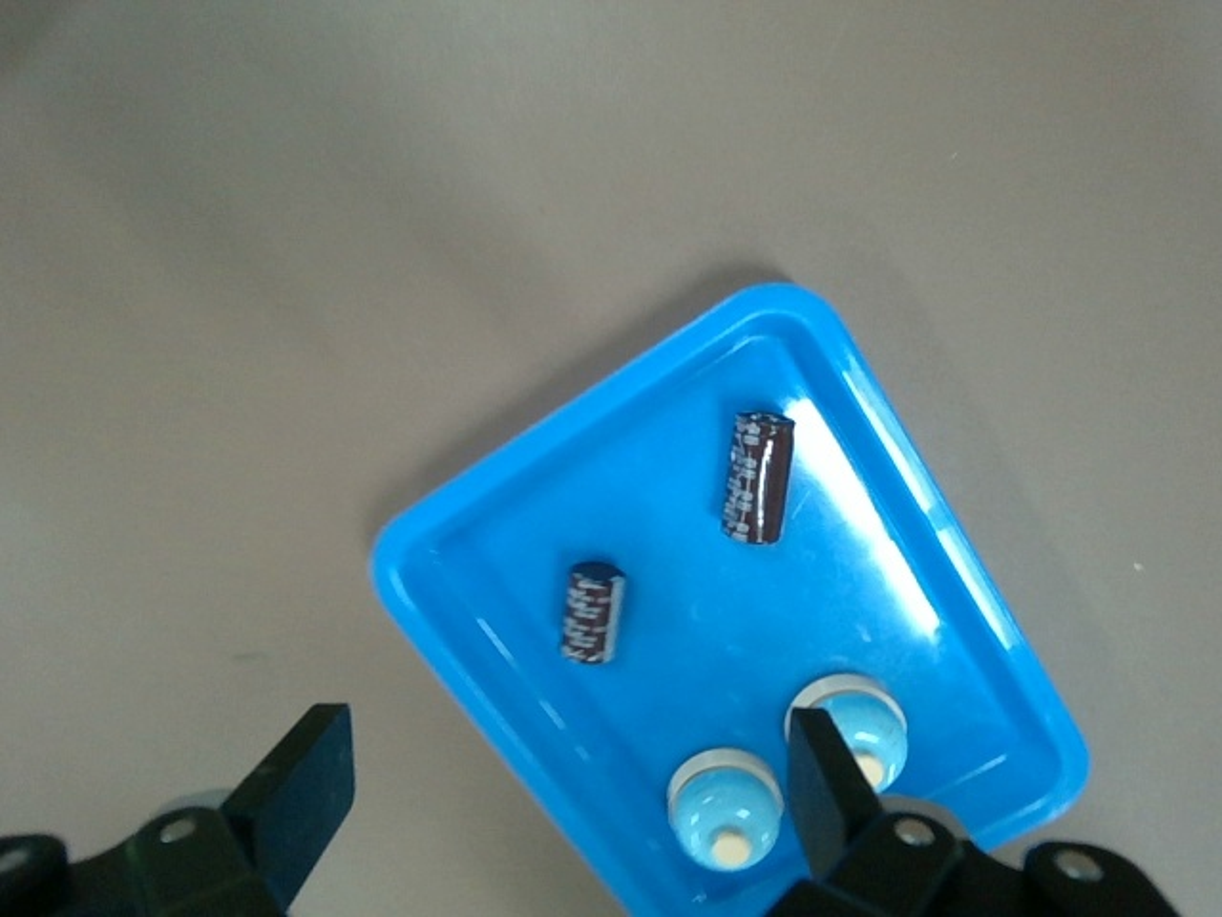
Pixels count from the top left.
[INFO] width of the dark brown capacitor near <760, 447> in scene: 2.9 cm
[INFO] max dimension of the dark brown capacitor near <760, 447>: 6.4 cm
